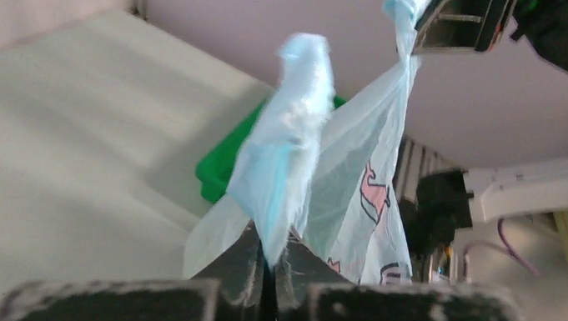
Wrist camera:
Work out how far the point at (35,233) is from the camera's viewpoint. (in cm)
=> Roughly 42.3 cm.
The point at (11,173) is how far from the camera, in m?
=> Roughly 0.467 m.
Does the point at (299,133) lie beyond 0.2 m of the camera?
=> No.
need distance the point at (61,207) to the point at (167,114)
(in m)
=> Roughly 0.250 m.
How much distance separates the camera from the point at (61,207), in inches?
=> Roughly 18.0 in.
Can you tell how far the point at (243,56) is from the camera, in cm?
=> Roughly 88.2 cm.
